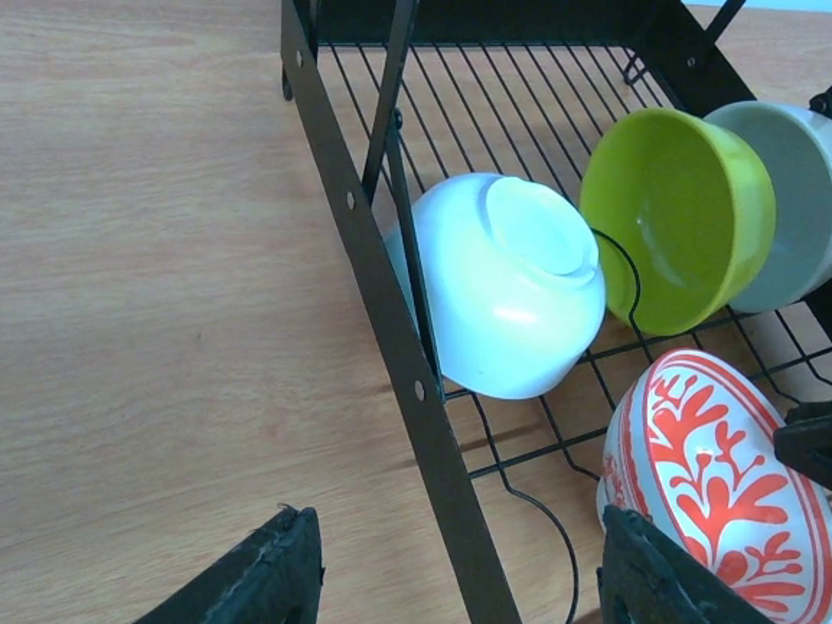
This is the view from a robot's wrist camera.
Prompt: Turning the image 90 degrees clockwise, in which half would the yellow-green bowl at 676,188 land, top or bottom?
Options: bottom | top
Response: bottom

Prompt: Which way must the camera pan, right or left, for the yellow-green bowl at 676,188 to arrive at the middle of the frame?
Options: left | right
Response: right

